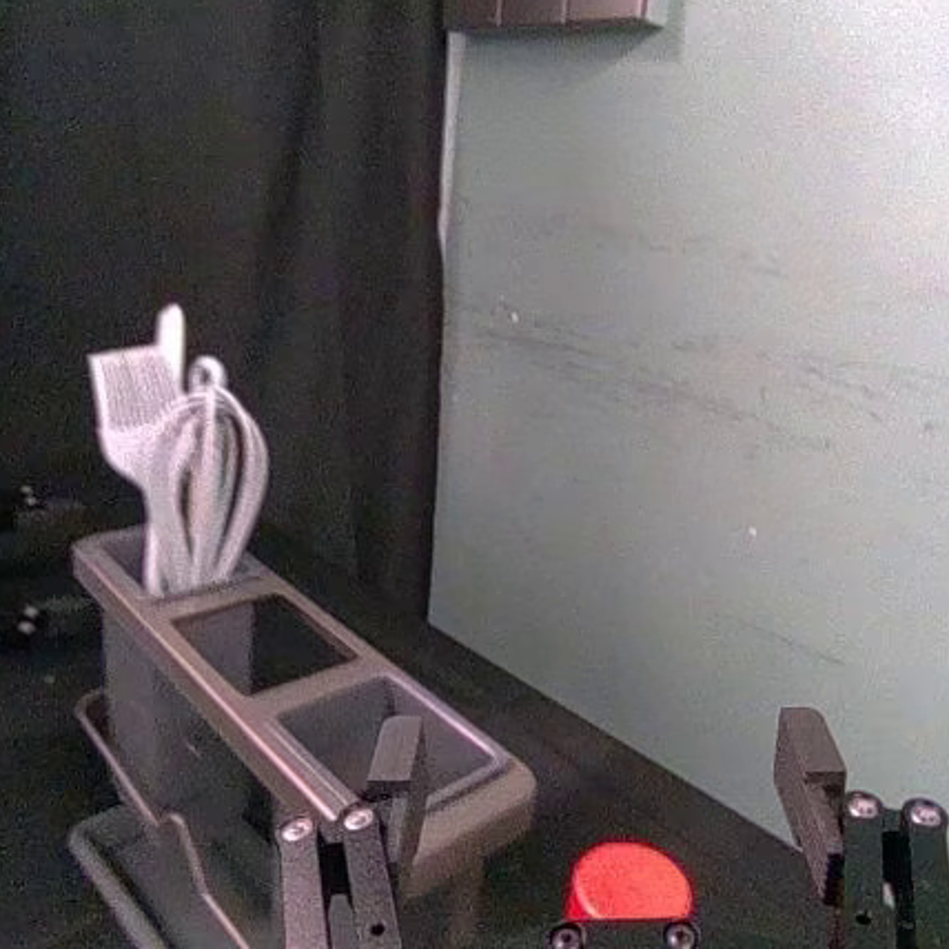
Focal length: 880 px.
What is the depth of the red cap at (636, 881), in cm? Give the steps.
Actual size ≈ 2.8 cm
Edges: (570, 883), (685, 880)
Apparent size = √((685 - 570)² + (883 - 880)²) = 115 px
Depth = focal length × actual size / apparent size = 880 × 2.8 / 115 = 21.4 cm
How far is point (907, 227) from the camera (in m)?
0.68
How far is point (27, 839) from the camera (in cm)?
41.9
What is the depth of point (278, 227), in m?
0.94
